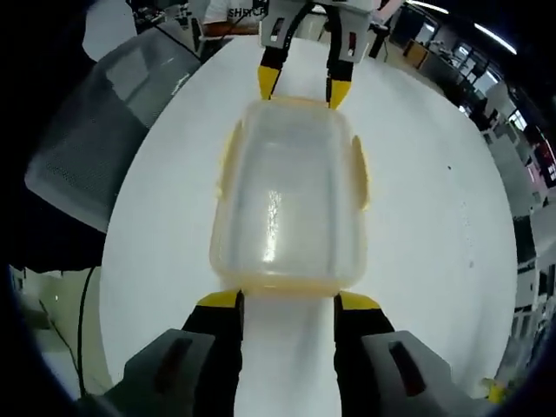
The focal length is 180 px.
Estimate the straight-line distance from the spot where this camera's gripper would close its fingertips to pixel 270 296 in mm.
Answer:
56

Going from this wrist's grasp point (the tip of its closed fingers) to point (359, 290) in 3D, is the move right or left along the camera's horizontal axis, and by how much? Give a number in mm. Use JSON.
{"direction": "right", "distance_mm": 71}

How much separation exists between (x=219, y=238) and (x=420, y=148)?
0.37 metres

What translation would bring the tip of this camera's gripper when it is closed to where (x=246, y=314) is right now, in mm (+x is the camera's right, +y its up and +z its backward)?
(-49, -46, -32)

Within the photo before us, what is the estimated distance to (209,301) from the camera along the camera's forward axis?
8.4 cm

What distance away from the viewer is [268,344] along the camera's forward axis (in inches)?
5.94

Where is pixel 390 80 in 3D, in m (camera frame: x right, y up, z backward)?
(0.315, 0.391, -0.376)

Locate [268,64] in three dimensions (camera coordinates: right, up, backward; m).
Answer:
(-0.015, 0.140, -0.135)

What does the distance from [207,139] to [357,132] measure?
0.742ft

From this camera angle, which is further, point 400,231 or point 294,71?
point 294,71

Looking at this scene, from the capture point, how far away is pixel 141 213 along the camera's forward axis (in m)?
0.18

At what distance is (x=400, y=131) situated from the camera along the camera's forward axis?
28.0cm

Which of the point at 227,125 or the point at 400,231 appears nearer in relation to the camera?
the point at 400,231

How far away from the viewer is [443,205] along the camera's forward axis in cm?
23.4

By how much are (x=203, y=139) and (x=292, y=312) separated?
0.24m

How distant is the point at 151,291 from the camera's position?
0.502 ft

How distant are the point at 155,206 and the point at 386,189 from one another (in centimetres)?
30.2

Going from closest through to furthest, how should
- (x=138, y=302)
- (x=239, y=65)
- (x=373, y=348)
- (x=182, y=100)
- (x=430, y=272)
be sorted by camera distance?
(x=373, y=348) < (x=138, y=302) < (x=430, y=272) < (x=182, y=100) < (x=239, y=65)

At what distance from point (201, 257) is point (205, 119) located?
203 millimetres

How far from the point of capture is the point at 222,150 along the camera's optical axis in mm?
221

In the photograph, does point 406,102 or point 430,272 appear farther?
point 406,102

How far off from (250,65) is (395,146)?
0.34 m

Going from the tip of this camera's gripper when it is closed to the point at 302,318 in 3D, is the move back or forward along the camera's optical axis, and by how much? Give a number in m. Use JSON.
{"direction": "forward", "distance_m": 0.036}

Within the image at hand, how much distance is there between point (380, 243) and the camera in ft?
0.65

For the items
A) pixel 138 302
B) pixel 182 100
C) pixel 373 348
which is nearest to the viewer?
pixel 373 348

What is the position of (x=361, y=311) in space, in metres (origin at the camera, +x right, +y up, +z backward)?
(0.039, -0.050, -0.077)

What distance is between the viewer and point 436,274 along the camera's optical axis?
7.52 inches
